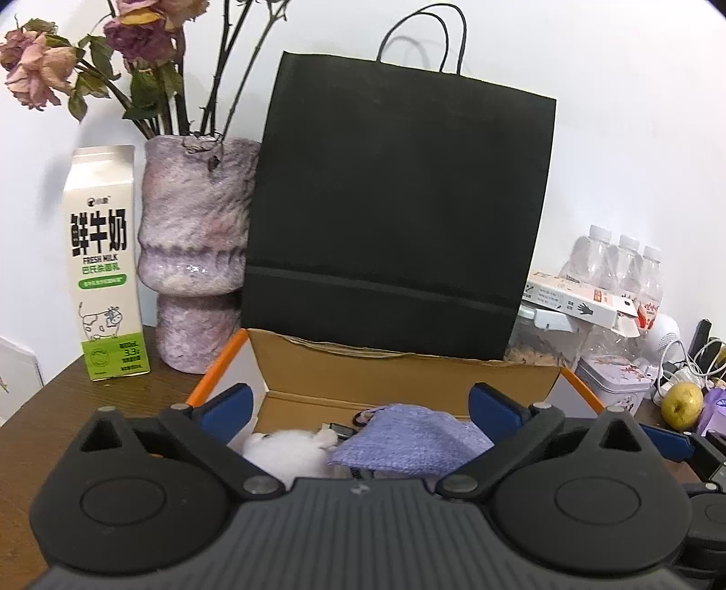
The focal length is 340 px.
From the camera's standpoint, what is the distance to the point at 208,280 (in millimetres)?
285

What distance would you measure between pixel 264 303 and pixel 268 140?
0.146m

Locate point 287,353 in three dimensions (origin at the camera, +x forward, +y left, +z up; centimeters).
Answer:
(30.3, 6.7, -4.6)

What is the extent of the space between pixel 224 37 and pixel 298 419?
33.7 cm

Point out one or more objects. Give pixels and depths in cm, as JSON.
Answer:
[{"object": "white fluffy toy", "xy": [286, 452], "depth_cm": 18.1}, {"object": "lilac woven pouch", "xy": [409, 438], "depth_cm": 15.5}, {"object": "open cardboard box", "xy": [409, 377], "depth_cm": 31.1}, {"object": "black paper bag", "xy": [399, 218], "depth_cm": 27.7}, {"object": "purple vase", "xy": [195, 254], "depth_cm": 27.6}]

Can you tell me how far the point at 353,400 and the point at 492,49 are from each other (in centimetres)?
44.5

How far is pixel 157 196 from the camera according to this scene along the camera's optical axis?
0.826 ft

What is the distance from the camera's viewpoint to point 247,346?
0.287 m

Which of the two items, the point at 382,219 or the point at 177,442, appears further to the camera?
the point at 382,219

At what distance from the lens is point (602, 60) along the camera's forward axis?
0.969ft

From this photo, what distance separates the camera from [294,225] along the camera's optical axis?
280 mm

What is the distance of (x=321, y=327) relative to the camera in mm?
305

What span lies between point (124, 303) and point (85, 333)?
0.180 ft

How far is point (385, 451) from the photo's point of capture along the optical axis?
0.479ft

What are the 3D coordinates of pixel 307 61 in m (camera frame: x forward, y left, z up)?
(0.237, 0.047, 0.209)

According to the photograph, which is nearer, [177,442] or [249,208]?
[177,442]

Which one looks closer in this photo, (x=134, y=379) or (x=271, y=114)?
(x=271, y=114)

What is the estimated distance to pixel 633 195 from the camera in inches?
14.28
